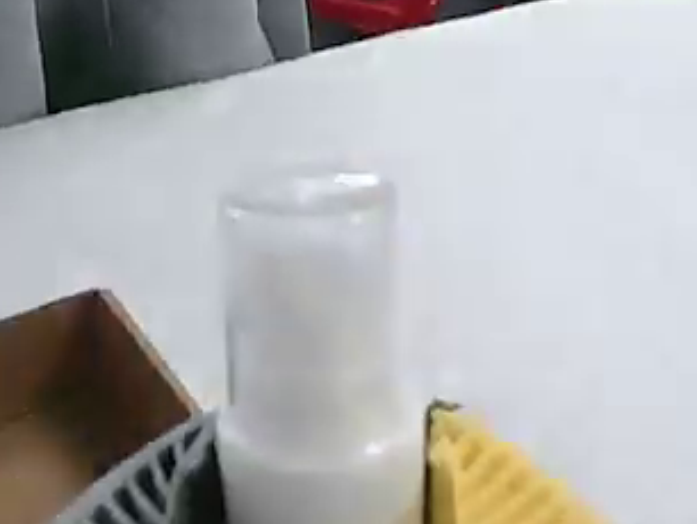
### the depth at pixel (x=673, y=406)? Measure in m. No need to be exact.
0.45 metres

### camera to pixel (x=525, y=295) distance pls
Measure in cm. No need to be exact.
49 centimetres

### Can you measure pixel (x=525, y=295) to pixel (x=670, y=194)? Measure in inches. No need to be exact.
5 inches

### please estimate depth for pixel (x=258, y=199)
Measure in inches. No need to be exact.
4 inches

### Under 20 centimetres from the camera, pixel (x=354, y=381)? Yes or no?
Yes

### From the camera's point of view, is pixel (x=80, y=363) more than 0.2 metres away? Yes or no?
Yes

